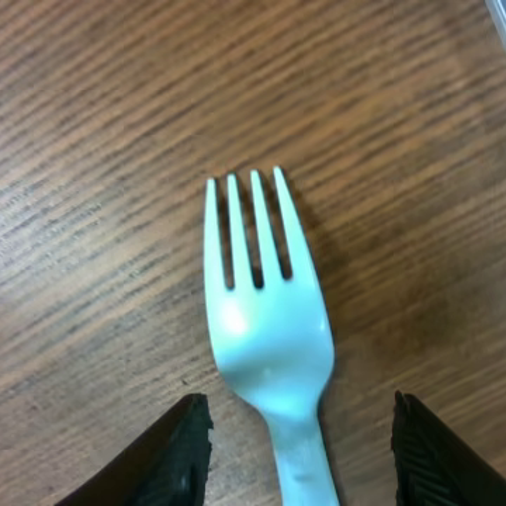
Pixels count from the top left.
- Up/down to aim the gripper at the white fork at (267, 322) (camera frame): up
